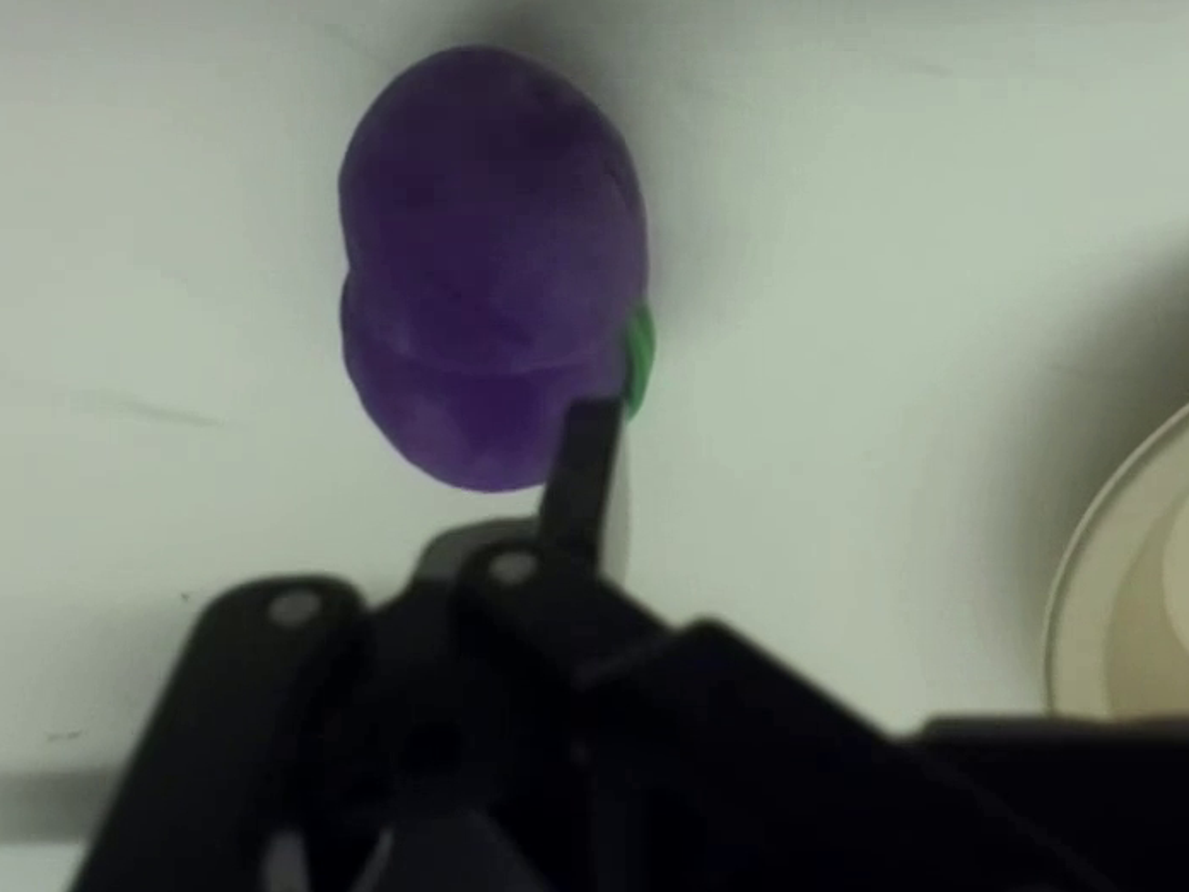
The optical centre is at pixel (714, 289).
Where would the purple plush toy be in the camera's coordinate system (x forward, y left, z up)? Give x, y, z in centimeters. (22.3, 3.8, -0.7)
